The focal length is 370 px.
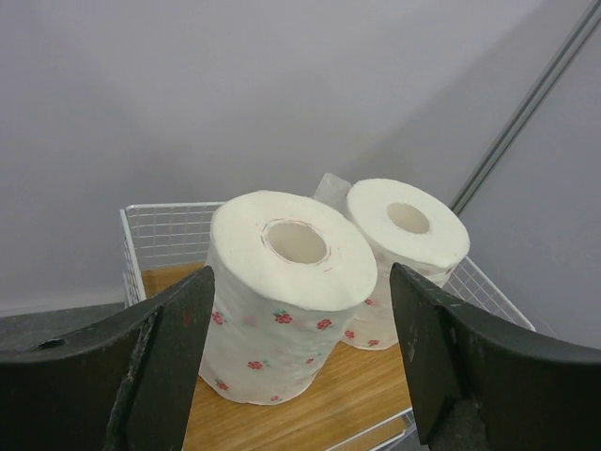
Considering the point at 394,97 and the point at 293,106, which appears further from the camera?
the point at 394,97

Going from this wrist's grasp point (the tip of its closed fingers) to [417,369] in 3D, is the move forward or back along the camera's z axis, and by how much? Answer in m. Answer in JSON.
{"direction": "back", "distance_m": 0.036}

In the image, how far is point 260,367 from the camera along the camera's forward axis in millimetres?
238

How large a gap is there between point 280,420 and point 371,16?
56.7cm

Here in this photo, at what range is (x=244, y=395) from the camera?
0.259 m

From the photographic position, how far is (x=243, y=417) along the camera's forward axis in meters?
0.258

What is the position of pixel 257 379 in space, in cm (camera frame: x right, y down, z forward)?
(-3.2, 10.2, 24.5)

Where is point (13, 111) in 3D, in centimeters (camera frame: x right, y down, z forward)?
(-37.3, -14.8, 46.5)

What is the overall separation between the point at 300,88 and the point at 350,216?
0.388 m

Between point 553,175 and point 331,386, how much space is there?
75.4 cm

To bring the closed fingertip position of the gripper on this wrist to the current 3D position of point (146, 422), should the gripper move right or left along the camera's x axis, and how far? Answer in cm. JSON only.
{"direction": "left", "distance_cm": 3.5}

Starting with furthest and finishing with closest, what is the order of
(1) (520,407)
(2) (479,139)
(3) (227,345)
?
(2) (479,139)
(3) (227,345)
(1) (520,407)

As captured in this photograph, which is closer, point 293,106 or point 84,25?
point 84,25

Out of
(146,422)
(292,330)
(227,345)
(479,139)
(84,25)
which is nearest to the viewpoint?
(146,422)

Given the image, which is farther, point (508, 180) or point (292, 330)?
point (508, 180)

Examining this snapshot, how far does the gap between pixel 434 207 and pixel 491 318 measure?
24.8 centimetres

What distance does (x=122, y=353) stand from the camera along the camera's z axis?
0.074 metres

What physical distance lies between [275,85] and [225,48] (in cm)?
9.6

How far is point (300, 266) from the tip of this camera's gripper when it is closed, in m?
0.072

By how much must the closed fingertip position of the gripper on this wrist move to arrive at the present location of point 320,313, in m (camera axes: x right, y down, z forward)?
(0.010, 0.029, 0.054)

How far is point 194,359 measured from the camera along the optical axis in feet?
0.400

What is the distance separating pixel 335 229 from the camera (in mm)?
260

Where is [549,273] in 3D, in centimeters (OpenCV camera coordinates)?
(54.1, 10.4, 80.6)

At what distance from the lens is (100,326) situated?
0.280ft

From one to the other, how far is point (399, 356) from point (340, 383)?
0.229ft

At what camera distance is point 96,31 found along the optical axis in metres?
0.443

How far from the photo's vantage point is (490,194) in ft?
3.029
